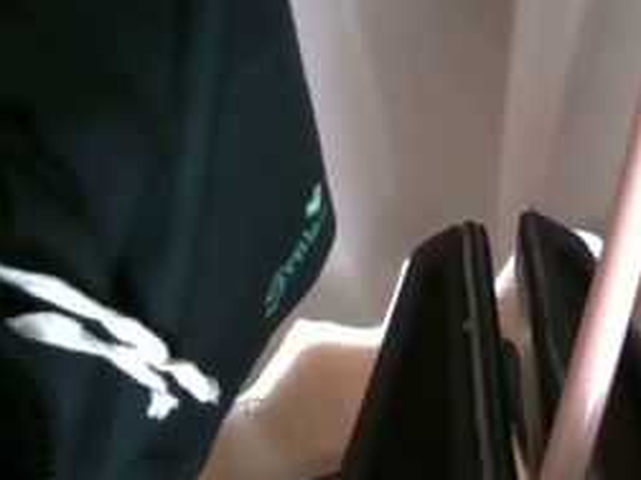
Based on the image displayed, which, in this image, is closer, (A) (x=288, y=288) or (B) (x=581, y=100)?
(A) (x=288, y=288)

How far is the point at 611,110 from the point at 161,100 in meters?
0.66

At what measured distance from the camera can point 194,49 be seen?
34.5 centimetres

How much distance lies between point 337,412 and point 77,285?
0.97 metres

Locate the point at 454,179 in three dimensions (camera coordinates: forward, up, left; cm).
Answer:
(89.8, 6.7, -14.6)

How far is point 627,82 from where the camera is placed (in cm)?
82.8

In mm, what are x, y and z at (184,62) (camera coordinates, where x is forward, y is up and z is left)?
(344, 70, 52)

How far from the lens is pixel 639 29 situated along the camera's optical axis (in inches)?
29.63

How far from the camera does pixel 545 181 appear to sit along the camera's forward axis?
1015mm

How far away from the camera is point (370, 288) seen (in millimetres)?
1055

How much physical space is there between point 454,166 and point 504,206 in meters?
0.11

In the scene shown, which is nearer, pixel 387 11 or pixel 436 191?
pixel 387 11

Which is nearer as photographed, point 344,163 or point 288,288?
point 288,288

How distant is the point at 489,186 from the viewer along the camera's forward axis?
0.89 meters

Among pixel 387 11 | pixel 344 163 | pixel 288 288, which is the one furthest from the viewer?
pixel 344 163

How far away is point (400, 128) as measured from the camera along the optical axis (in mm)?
809

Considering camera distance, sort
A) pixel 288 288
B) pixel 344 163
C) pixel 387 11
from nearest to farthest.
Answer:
pixel 288 288, pixel 387 11, pixel 344 163

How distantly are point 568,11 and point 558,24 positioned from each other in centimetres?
1.5

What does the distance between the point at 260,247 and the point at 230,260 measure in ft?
0.15

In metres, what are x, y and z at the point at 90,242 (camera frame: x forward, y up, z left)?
(0.295, -0.001, 0.077)

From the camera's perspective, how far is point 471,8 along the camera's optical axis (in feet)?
2.11

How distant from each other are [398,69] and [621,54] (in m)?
0.23

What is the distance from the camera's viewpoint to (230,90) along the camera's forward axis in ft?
1.27
